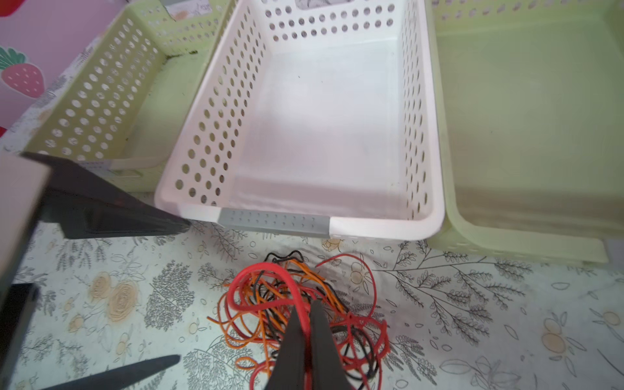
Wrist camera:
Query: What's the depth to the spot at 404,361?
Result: 16.7 cm.
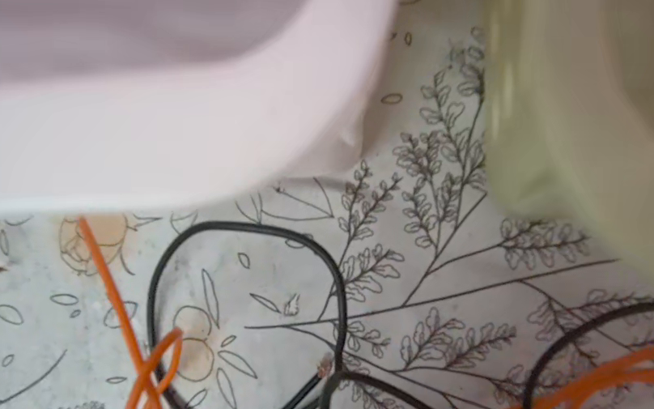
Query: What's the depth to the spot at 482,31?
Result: 12.7 cm.
